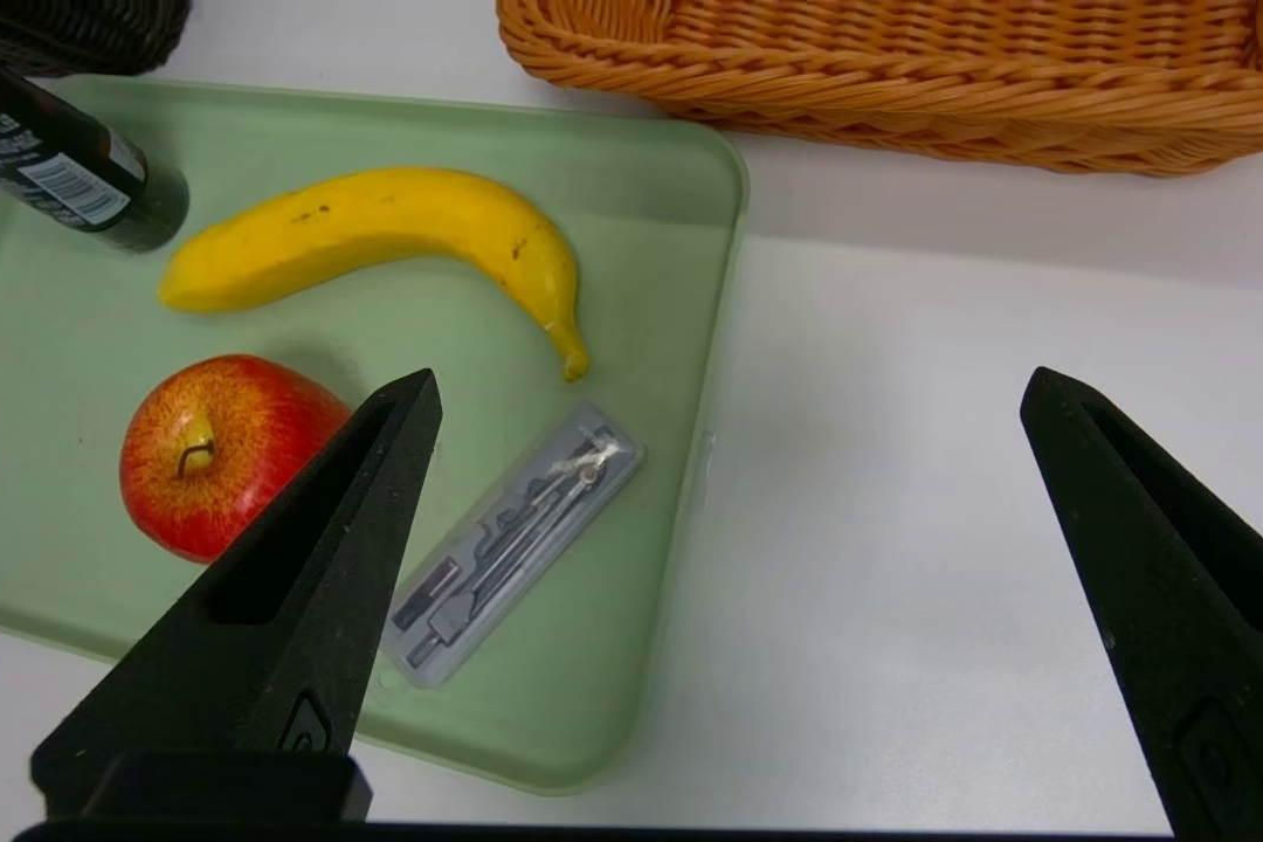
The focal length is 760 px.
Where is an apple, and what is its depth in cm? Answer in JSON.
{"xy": [239, 419], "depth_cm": 26.1}
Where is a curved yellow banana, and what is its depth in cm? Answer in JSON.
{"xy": [405, 212], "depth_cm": 30.6}
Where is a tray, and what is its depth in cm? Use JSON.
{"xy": [62, 340], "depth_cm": 36.8}
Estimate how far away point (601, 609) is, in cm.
29.1
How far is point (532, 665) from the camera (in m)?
0.291
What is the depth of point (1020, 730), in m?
0.257
